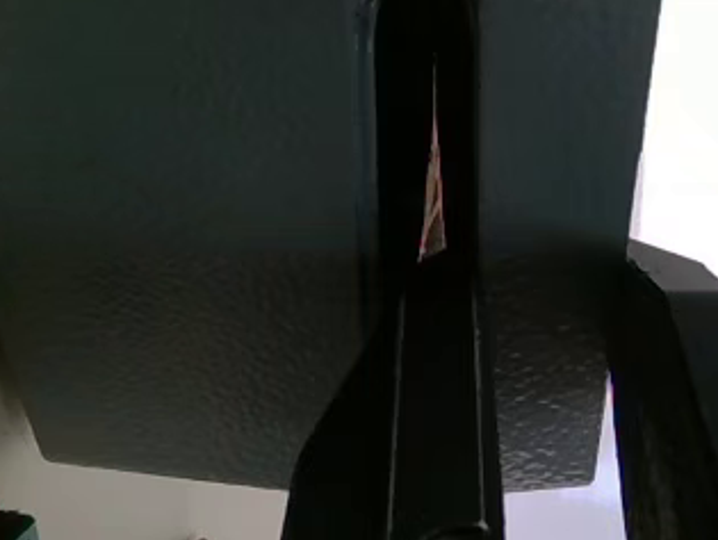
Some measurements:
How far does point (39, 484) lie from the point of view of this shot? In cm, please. 11.9 cm
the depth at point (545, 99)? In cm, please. 7.6 cm
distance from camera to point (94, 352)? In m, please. 0.102 m
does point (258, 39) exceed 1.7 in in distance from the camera Yes
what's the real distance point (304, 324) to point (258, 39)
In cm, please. 3.1 cm
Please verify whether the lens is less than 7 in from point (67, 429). Yes
